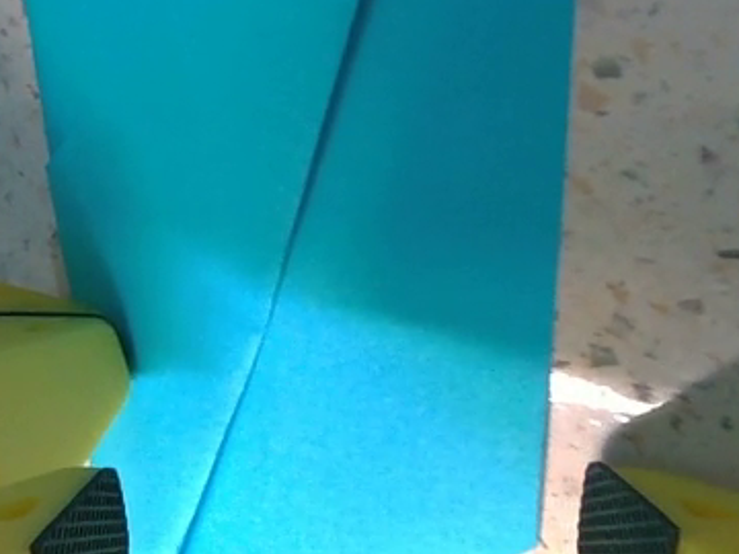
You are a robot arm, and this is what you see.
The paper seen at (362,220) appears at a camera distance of 0.105 m.
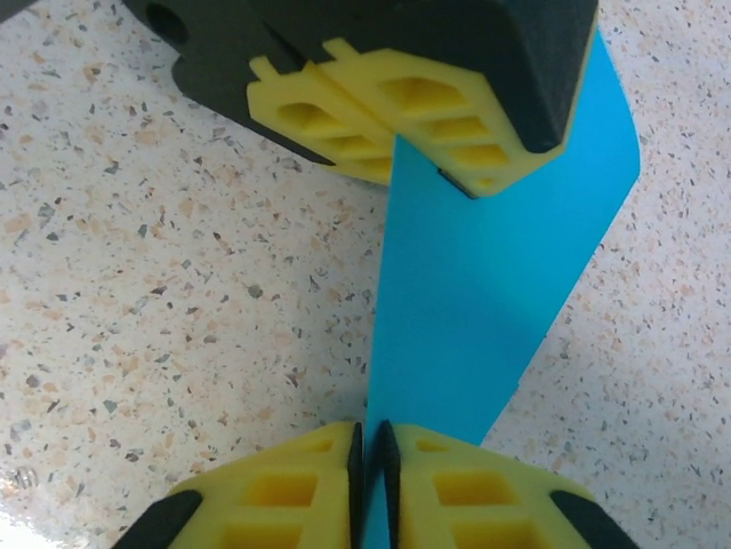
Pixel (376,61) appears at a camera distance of 0.053 m.
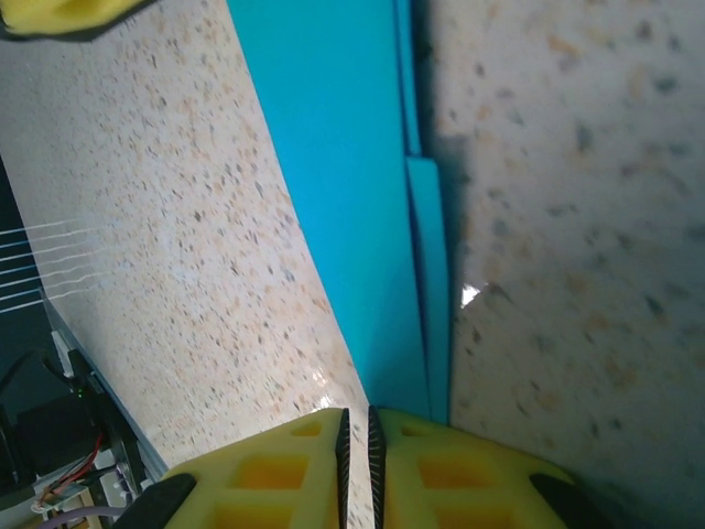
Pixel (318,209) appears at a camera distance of 0.087 m.
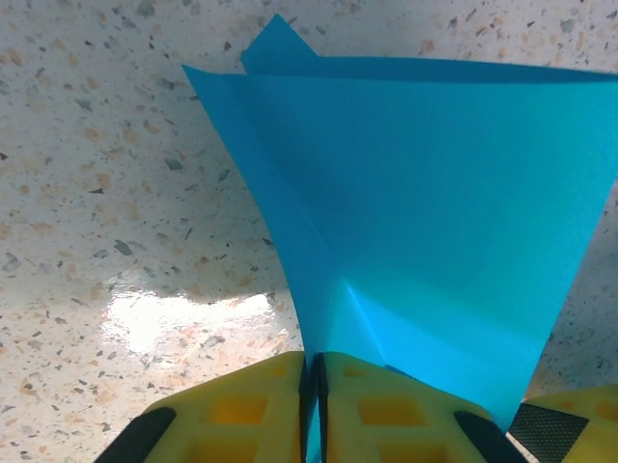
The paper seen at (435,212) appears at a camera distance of 0.105 m.
